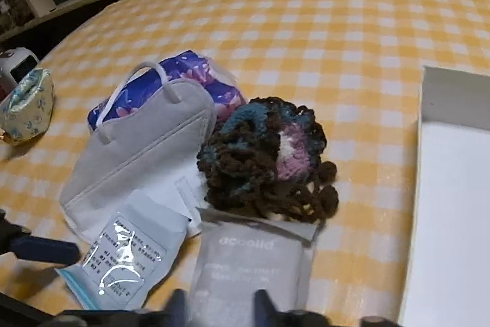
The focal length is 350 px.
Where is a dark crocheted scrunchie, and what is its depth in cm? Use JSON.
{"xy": [259, 160], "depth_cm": 20.9}
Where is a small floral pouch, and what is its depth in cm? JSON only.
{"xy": [25, 112], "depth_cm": 33.2}
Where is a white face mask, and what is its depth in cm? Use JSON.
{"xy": [146, 150], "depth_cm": 25.2}
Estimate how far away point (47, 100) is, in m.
0.365
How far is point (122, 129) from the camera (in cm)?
24.3
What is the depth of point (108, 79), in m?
0.391
